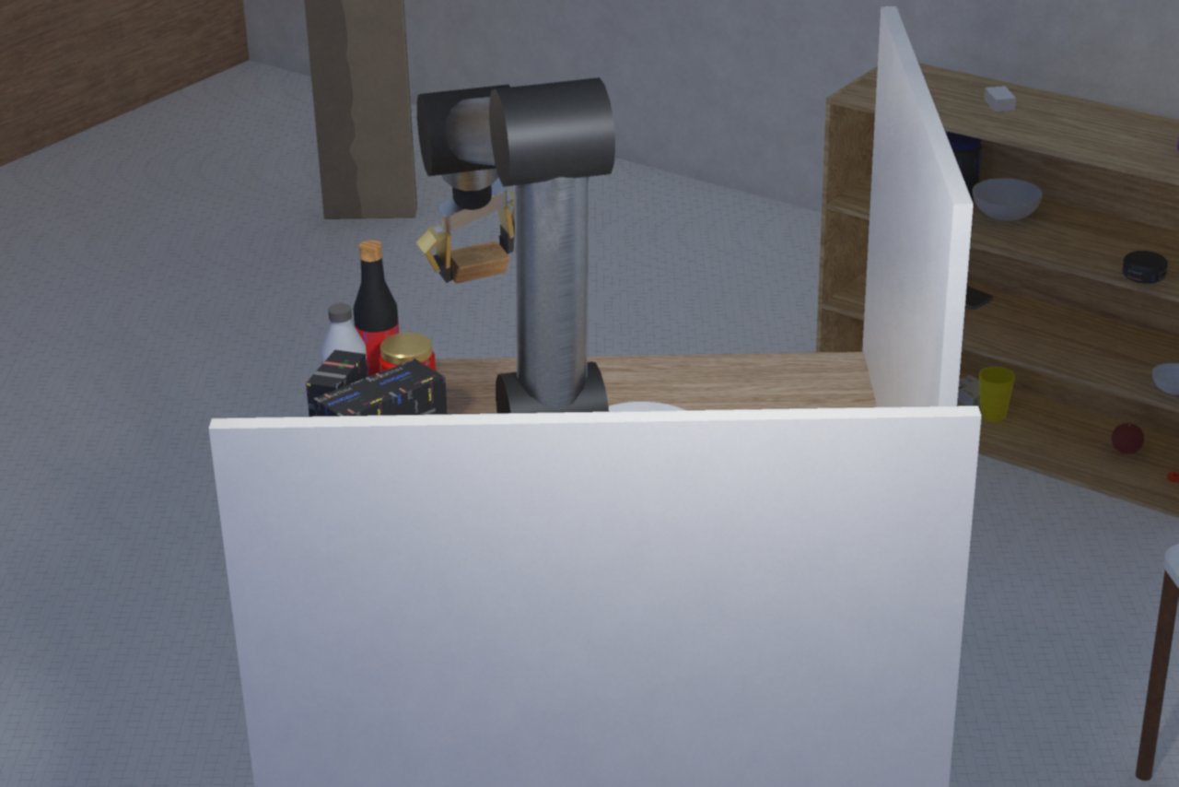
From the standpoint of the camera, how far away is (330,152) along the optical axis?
5.469m

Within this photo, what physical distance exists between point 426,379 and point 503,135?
1.392ft

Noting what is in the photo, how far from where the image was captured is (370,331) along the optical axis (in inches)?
109.59

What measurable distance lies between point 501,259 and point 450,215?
0.485ft

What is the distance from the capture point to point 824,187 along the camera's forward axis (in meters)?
4.408

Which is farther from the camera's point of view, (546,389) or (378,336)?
(378,336)

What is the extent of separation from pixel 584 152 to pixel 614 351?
8.855ft

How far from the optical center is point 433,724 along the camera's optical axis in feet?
7.687

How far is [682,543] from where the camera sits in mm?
2221

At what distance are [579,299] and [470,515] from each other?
0.966 ft

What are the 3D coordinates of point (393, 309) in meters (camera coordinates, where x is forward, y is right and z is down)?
(2.787, -0.264, -0.114)

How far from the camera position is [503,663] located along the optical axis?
7.546ft

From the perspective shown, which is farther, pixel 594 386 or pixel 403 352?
pixel 403 352

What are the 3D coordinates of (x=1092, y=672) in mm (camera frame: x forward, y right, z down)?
(3793, 923, 511)

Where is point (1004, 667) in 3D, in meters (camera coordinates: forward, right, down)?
(3.809, 0.764, 0.505)

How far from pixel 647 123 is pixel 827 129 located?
1.486m

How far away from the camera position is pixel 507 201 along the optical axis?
2793 millimetres

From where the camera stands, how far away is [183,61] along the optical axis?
20.990ft

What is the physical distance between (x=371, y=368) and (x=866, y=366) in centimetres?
69.4

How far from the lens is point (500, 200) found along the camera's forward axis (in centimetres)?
276.9
